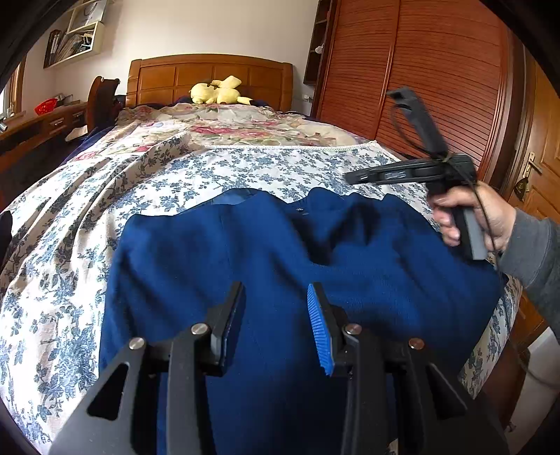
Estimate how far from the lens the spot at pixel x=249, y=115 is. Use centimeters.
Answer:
130.3 cm.
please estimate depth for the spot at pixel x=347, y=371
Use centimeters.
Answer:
6.4 cm.
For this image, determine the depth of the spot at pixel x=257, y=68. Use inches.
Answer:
58.3 in.
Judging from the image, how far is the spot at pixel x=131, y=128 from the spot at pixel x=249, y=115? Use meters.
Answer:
0.785 m.
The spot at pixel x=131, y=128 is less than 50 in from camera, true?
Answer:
Yes.
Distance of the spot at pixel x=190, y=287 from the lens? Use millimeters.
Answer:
181 mm.
